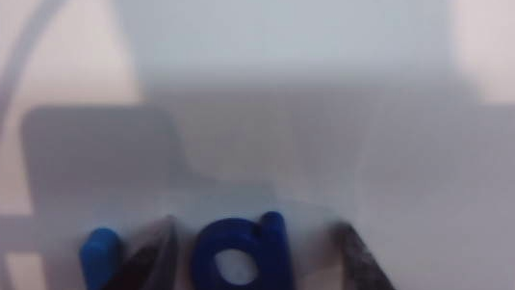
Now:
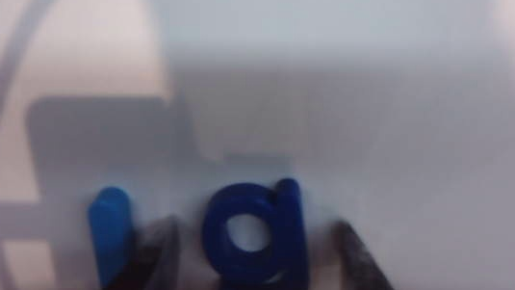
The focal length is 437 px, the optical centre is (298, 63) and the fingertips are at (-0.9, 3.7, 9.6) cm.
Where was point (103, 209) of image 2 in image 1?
[94, 249]
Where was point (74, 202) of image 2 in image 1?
[67, 245]
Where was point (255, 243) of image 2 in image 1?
[242, 276]
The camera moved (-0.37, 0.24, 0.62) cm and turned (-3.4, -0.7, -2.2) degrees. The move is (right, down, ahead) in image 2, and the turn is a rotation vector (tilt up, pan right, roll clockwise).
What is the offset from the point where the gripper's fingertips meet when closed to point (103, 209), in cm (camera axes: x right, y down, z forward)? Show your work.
Same point in image 1: (94, 249)
Lens distortion: small
Corrected for the turn = (94, 249) rotated by (3.4, 0.7, 2.2) degrees = (99, 211)
Shift in x = 99 - 103 = -4 px, too small to triangulate
Estimated depth: about 9.2 cm
Right of the camera = (x - centre x) * depth / focal length = (103 - 298) * 9.2 / 437 = -4.1 cm
Down from the camera = (y - centre y) * depth / focal length = (209 - 63) * 9.2 / 437 = 3.1 cm
Offset = (right, down, depth) - fingertips = (-4.1, 3.1, 9.2) - (-0.9, 3.7, 9.6) = (-3.2, -0.6, -0.4) cm
Would closing now pinch that exact spot? maybe
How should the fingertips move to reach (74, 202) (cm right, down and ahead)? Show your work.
Same point in image 1: (67, 245)
Lens distortion: small
Corrected for the turn = (67, 245) rotated by (3.4, 0.7, 2.2) degrees = (73, 206)
Shift in y = 206 - 202 = 4 px, too small to triangulate
Estimated depth: about 9.7 cm
Right of the camera = (x - centre x) * depth / focal length = (74 - 298) * 9.7 / 437 = -5.0 cm
Down from the camera = (y - centre y) * depth / focal length = (202 - 63) * 9.7 / 437 = 3.1 cm
Offset = (right, down, depth) - fingertips = (-5.0, 3.1, 9.7) - (-0.9, 3.7, 9.6) = (-4.1, -0.6, 0.1) cm
Would closing now pinch that exact spot? maybe
